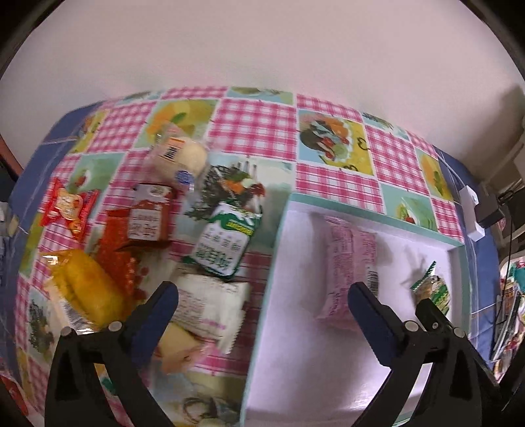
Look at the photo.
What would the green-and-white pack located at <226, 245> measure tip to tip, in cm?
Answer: 6.4 cm
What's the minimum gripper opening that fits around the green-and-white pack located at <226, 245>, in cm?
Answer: 4.1 cm
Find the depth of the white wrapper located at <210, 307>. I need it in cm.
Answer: 15.1 cm
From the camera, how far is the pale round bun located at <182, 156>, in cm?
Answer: 18.3 cm
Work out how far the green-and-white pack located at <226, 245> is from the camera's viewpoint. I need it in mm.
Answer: 170 mm
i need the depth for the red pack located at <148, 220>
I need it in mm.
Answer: 169 mm
